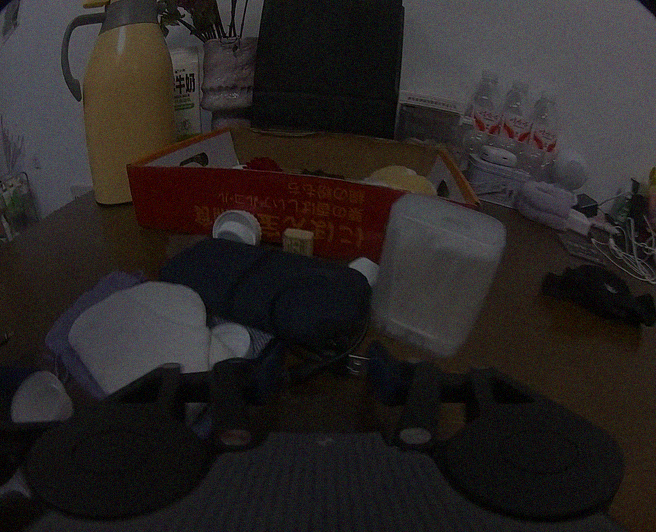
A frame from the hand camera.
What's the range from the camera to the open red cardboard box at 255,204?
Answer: 9.5 in
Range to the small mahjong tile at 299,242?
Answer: 8.9 in
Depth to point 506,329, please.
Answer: 7.8 in
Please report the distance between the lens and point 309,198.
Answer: 9.0 in
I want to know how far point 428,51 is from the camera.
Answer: 17.2 in
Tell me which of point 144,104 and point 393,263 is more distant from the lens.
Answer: Point 144,104
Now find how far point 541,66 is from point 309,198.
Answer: 21.8 in
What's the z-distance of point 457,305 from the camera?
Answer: 6.1 in
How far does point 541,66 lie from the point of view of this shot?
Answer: 14.6 in
